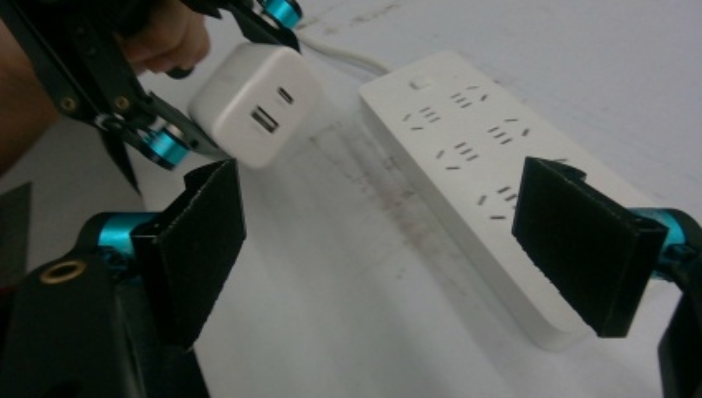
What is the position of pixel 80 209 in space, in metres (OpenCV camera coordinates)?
(-1.033, 0.043, 1.365)

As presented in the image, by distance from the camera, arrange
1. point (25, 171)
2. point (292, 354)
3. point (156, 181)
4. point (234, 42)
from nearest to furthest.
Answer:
point (292, 354)
point (156, 181)
point (234, 42)
point (25, 171)

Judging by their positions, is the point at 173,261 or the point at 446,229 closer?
the point at 173,261

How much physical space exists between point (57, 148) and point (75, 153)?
0.454 ft

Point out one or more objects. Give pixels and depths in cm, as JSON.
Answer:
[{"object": "power strip", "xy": [462, 150], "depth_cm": 22.5}, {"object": "charger", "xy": [252, 103], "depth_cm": 13.6}]

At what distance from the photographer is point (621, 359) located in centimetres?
16.8

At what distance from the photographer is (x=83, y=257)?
0.069 meters

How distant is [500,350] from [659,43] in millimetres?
294

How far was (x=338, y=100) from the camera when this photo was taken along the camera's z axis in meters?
0.324

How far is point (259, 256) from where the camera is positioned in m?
0.240

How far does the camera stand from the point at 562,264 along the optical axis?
3.55 inches

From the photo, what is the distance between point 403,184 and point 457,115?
0.196 feet

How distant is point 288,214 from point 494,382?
6.32 inches

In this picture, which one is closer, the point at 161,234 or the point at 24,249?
the point at 161,234

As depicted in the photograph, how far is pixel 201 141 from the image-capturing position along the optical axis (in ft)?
0.482

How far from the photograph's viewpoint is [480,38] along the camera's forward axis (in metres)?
0.343

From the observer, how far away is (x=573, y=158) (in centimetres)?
20.6

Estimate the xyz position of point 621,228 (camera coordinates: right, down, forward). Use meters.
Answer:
(0.055, 0.006, 0.072)
